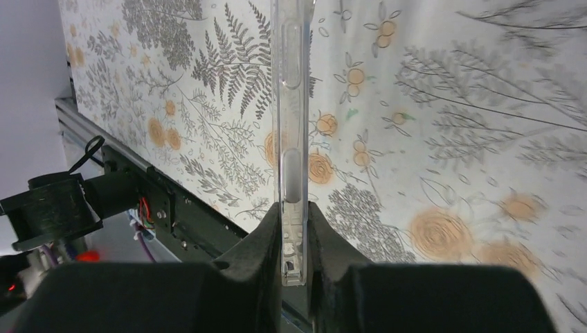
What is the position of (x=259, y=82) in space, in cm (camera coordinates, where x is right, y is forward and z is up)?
(-3.3, 26.8, 7.8)

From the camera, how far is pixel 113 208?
0.43 m

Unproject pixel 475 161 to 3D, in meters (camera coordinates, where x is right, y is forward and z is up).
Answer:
(0.111, 0.184, 0.005)

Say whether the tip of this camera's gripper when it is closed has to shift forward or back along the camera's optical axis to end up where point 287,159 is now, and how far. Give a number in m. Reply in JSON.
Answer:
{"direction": "back", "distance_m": 0.043}

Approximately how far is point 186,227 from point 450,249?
339 millimetres

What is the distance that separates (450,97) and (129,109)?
1.359 ft

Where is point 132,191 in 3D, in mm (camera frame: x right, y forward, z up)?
(-245, 446, -33)

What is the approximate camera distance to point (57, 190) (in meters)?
0.36

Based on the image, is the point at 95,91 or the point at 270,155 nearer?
the point at 270,155

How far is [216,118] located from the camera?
1.040ft

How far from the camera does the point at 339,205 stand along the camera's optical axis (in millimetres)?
255

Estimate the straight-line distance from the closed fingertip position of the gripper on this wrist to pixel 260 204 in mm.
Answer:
171

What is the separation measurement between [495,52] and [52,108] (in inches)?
29.74

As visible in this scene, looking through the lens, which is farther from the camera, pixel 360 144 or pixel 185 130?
pixel 185 130

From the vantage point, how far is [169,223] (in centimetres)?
43.2

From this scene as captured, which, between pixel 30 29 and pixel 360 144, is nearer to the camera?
pixel 360 144

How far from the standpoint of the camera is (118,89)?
1.410 ft

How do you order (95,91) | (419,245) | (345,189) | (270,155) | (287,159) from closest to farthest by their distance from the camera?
(287,159), (419,245), (345,189), (270,155), (95,91)

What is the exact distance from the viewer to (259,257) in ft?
0.26

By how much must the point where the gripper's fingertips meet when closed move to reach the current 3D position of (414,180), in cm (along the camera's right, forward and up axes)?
(8.4, 6.1, 1.1)

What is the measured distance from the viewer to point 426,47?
182mm

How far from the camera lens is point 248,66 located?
10.68 inches

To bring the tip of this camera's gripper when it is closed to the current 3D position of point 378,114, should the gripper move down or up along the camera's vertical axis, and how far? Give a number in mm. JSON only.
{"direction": "up", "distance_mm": 57}

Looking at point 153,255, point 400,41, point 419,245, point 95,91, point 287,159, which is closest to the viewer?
point 287,159

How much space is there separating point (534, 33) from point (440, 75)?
0.154ft

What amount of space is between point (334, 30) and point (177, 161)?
0.27m

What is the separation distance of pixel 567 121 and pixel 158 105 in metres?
0.39
